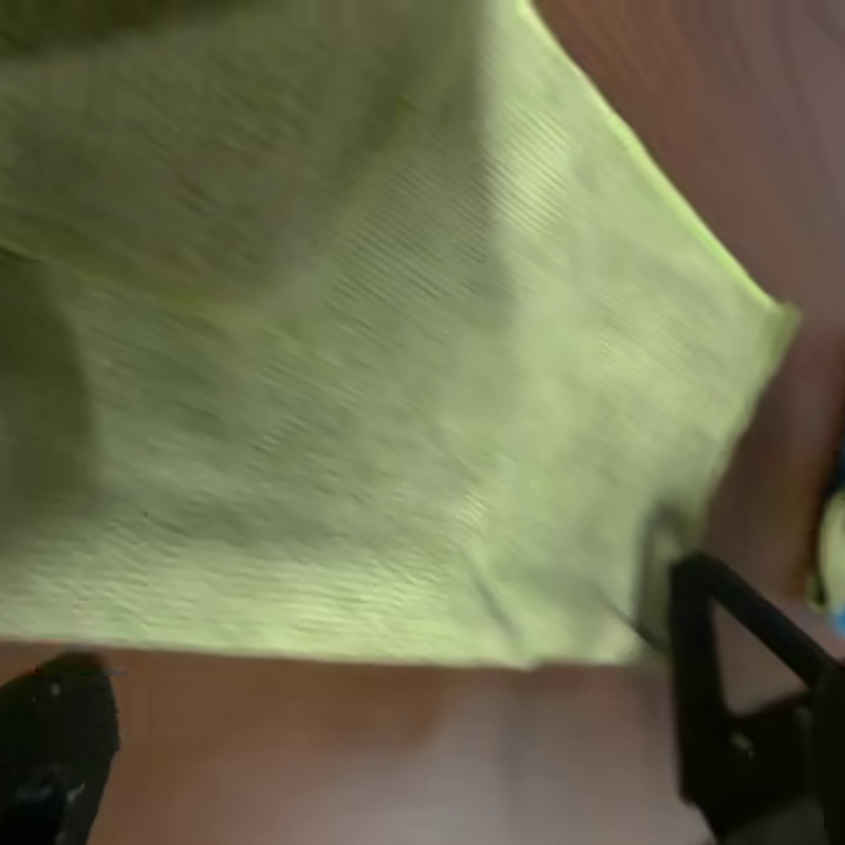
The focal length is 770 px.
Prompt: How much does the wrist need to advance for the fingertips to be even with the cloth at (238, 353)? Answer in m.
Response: 0.076 m

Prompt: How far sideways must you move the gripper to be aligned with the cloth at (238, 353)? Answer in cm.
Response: 4.4 cm left

